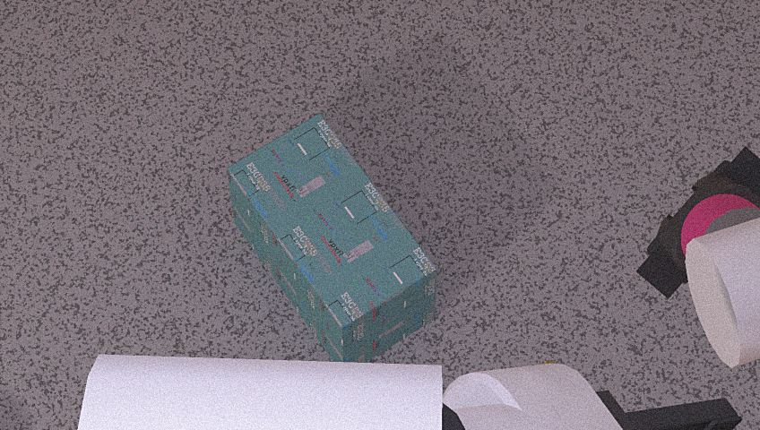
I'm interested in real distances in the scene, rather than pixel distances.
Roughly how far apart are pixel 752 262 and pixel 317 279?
364 millimetres

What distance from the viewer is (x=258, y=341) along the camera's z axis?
135.2cm

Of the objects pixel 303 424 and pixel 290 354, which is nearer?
pixel 303 424

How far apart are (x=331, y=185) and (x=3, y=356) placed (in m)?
0.23

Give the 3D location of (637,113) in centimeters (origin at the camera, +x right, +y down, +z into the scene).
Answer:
(16.9, -6.7, 142.1)

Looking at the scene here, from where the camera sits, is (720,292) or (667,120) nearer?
(720,292)

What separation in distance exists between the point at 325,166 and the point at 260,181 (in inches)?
1.61

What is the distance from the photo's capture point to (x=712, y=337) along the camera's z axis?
1.02 m

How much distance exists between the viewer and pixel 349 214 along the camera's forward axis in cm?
130.1

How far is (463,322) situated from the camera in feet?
4.46

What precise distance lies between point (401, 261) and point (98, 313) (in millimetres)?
206

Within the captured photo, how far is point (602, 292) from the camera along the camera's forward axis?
136.7cm

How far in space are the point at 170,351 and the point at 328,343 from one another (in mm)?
101

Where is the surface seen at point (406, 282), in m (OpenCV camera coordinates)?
(0.016, 0.040, 1.282)

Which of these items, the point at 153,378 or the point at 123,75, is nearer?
the point at 153,378

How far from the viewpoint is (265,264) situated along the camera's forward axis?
136.9 centimetres

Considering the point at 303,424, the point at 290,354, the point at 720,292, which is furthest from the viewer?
the point at 290,354

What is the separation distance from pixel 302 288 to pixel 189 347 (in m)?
0.09

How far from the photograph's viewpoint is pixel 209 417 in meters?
0.71

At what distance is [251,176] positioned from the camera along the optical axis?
4.302 ft

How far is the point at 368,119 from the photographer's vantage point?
141.9 cm

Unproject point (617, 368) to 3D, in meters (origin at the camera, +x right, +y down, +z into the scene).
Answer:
(0.147, 0.095, 1.345)

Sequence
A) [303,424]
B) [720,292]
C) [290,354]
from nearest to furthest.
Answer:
[303,424], [720,292], [290,354]
